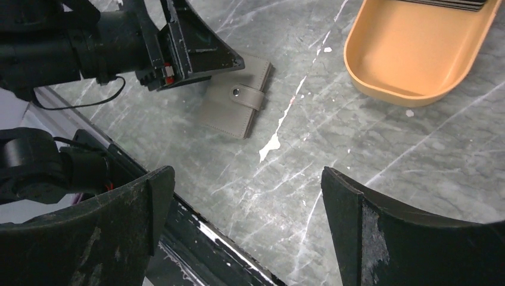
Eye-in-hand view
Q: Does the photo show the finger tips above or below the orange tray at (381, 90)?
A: below
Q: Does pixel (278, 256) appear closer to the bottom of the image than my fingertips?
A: yes
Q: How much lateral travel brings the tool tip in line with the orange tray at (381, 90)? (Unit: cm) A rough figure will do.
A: right 12 centimetres
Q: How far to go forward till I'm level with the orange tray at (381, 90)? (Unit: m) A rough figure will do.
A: 0.10 metres
